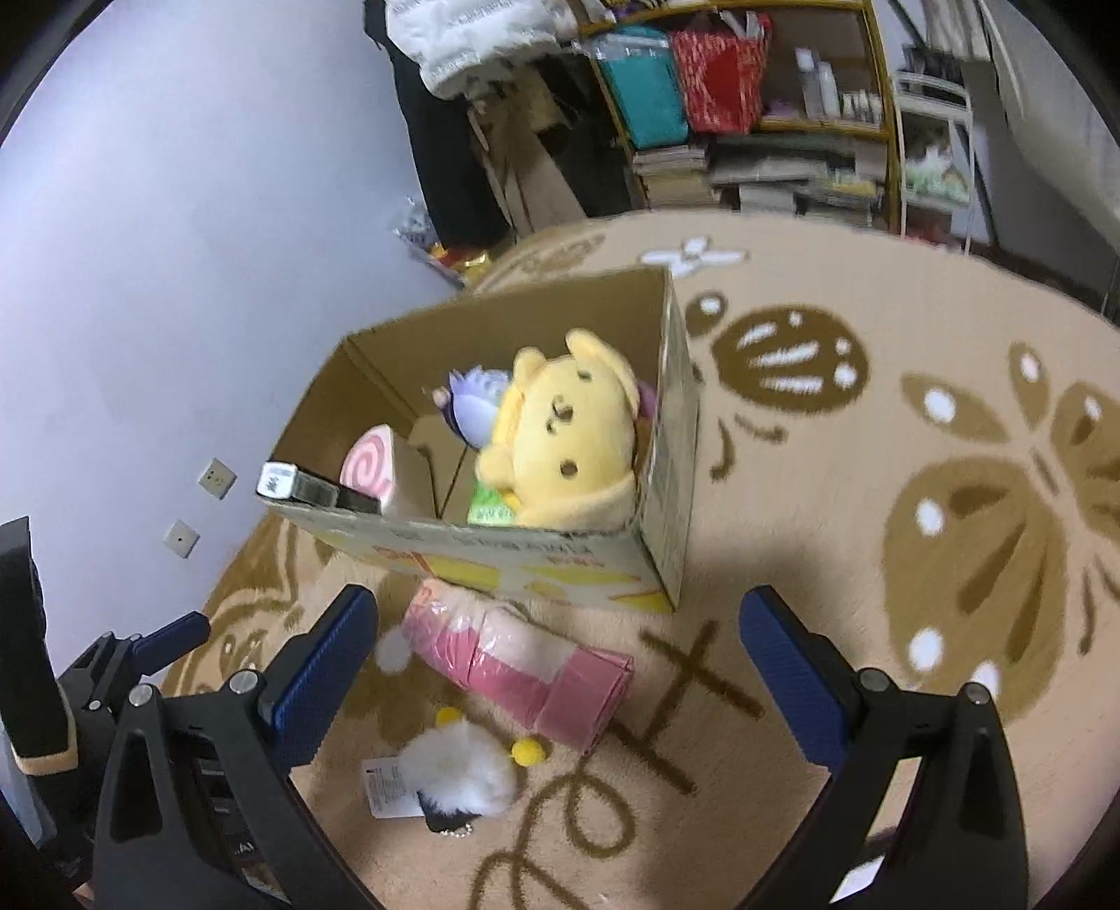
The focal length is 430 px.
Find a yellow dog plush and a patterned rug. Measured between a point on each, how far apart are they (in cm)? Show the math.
Yellow dog plush: at (561, 440), depth ≈ 17.4 cm
Patterned rug: at (908, 456), depth ≈ 19.7 cm
Offset across the image ≈ 20.9 cm
Depth offset = 19.7 − 17.4 = 2.3 cm
Straight-line distance = √(offset across the image² + depth offset²) = √(20.9² + 2.3²) = 21.0 cm
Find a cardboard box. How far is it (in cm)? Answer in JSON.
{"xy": [383, 374], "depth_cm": 32.2}
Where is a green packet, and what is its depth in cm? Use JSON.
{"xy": [484, 507], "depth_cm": 25.3}
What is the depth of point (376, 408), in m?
0.328
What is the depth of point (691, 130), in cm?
76.4
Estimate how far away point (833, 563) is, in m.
0.189
